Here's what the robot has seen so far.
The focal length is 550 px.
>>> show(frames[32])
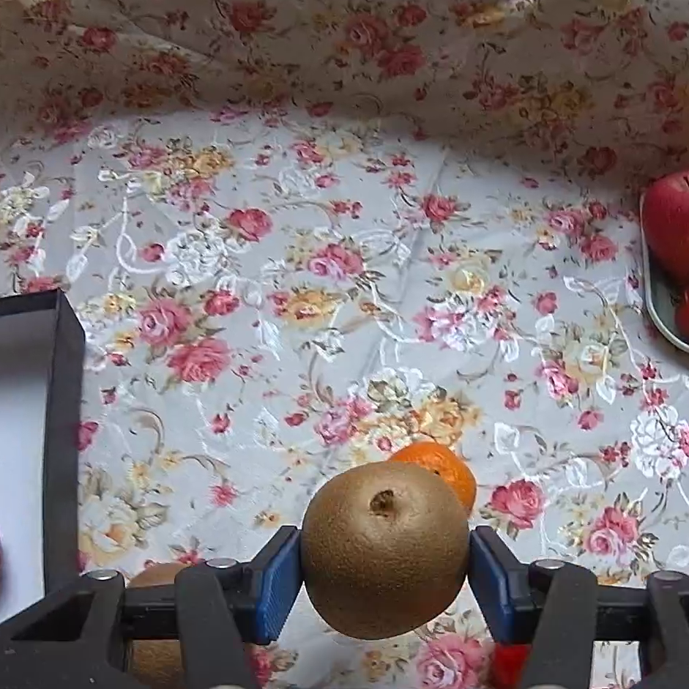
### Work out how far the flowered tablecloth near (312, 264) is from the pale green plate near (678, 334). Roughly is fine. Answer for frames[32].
222 mm

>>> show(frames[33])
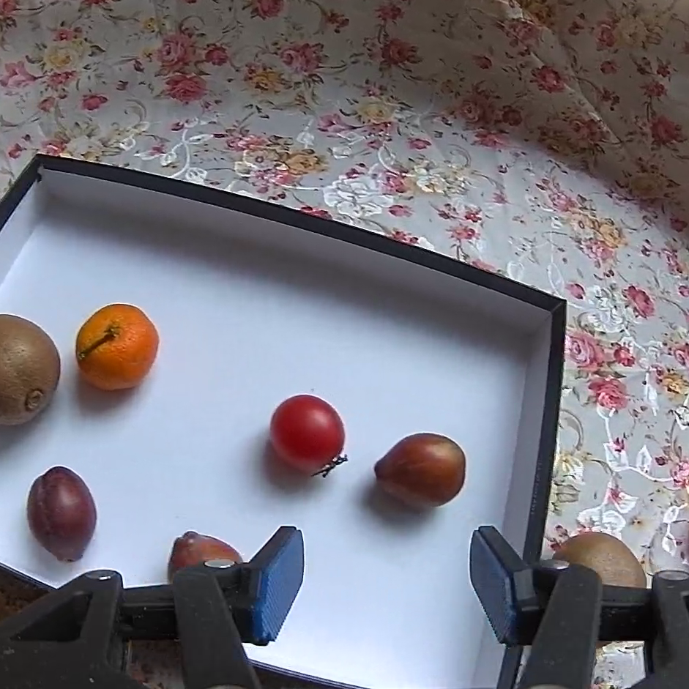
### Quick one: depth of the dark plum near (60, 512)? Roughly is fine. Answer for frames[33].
206 mm

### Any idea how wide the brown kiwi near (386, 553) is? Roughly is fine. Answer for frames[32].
42 mm

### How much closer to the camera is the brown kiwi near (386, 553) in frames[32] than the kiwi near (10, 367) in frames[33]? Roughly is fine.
83 mm

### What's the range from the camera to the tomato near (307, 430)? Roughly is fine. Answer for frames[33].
245 mm

